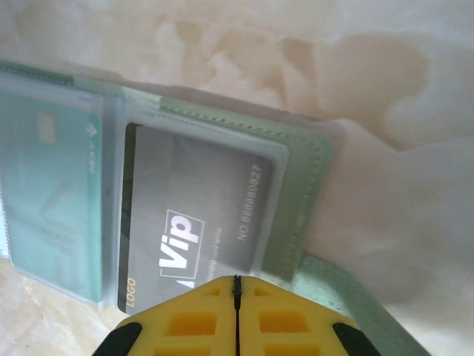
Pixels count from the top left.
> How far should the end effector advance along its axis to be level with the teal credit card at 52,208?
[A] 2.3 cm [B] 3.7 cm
B
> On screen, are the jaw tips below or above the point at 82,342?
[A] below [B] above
B
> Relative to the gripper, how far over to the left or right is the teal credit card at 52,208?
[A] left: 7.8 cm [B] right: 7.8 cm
A
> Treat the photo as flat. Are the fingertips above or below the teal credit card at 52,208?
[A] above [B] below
B
